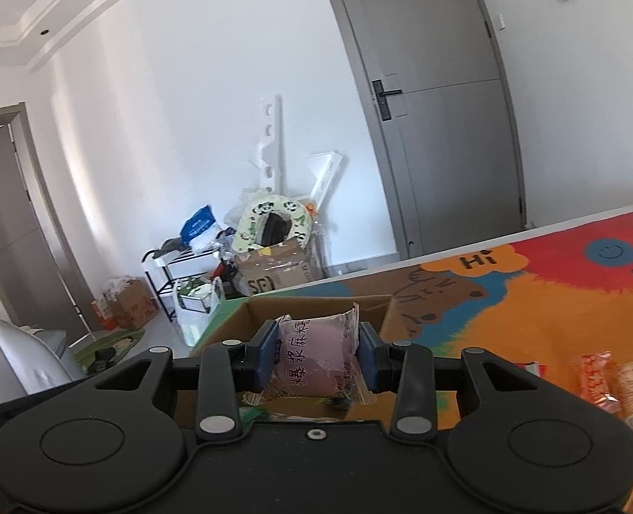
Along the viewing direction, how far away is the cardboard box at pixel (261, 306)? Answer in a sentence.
Along the camera's viewing axis, the cardboard box at pixel (261, 306) is 0.32 m out.
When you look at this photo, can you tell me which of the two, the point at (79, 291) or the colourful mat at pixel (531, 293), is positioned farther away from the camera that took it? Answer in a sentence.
In this photo, of the point at (79, 291) and the colourful mat at pixel (531, 293), the more distant one is the point at (79, 291).
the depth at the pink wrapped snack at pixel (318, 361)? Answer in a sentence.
The pink wrapped snack at pixel (318, 361) lies at roughly 0.12 m from the camera.
